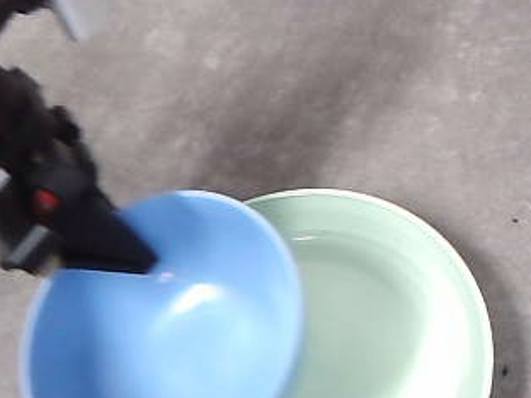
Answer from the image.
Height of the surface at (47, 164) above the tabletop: 5 in
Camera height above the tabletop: 13 in
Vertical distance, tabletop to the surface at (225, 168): 0 in
